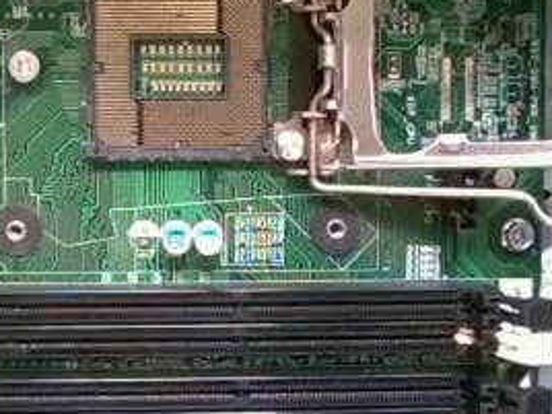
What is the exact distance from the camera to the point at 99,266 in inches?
7.39

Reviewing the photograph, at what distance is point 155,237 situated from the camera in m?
0.189

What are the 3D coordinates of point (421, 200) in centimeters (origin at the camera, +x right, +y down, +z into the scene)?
(3.4, -0.2, 19.8)

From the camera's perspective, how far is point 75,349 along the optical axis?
18.3 centimetres

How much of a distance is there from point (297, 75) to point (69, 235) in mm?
65

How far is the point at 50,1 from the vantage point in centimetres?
18.3

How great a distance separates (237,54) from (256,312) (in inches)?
2.35

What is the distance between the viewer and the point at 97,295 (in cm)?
18.3

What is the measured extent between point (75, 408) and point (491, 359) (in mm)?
96

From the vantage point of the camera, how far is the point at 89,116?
18.3 cm

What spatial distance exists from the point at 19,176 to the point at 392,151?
0.087m

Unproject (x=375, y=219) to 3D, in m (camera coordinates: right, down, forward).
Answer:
(0.023, 0.003, 0.197)

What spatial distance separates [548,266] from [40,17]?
138 mm

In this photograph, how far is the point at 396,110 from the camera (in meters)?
0.196

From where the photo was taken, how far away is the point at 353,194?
19.6 centimetres

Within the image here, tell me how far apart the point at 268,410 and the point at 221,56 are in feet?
0.267

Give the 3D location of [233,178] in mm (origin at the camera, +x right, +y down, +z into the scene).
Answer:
(-10, -7, 191)

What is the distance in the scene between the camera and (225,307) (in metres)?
0.188
